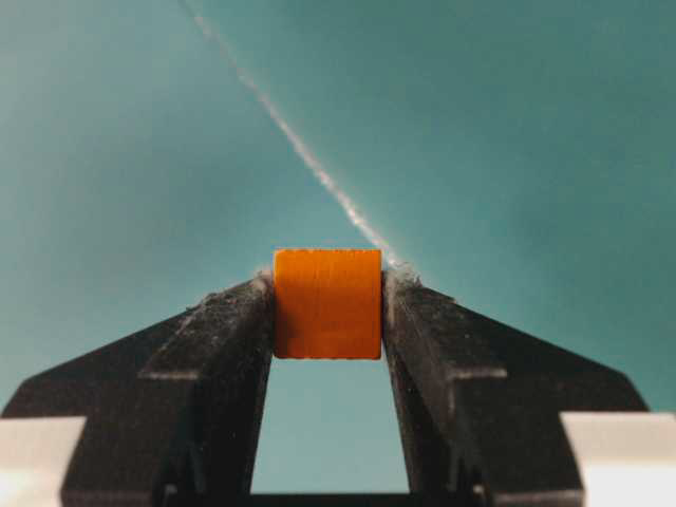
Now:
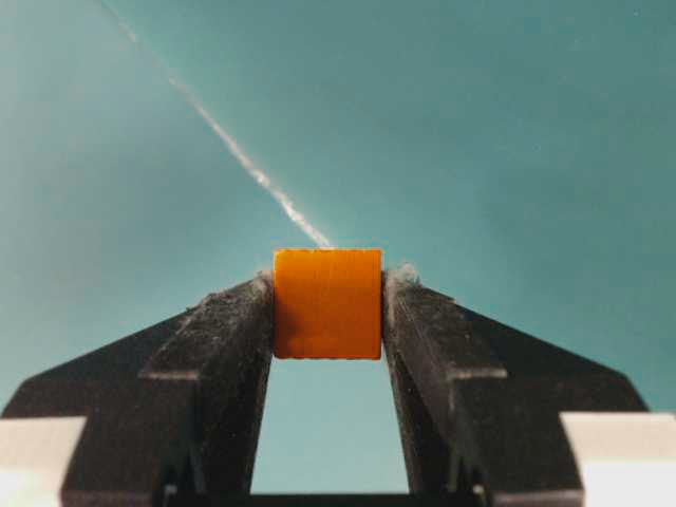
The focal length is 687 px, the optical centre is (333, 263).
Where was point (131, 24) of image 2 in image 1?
[204, 21]
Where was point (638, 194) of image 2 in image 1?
out of view
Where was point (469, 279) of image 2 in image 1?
[531, 292]
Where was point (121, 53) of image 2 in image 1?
[193, 48]
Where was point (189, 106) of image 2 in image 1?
[257, 104]
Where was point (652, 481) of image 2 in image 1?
on the gripper
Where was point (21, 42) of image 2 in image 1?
[95, 32]
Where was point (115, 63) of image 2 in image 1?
[186, 58]
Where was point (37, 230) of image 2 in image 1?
[101, 218]
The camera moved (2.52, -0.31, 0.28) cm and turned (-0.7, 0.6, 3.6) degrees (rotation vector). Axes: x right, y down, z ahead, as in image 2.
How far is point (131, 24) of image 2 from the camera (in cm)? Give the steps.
In image 1: (204, 21)
Lens distortion: small
Corrected for the turn = (204, 21) rotated by (0.7, -0.6, -3.6) degrees = (181, 20)
Disparity in x = 181 - 131 = 50 px
Pixels from centre = 181 - 333 = -152 px
Depth = (focal length × move right - pixels from centre × move ahead) / disparity = (687 × 2.52 - (-152) × 0.28) / 50 = (1731.24 - (-42.56)) / 50 = 1773.8 / 50 = 35.5 cm
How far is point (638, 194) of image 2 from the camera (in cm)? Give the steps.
In image 1: out of view, so can't triangulate
Estimated depth ≈ 29.3 cm
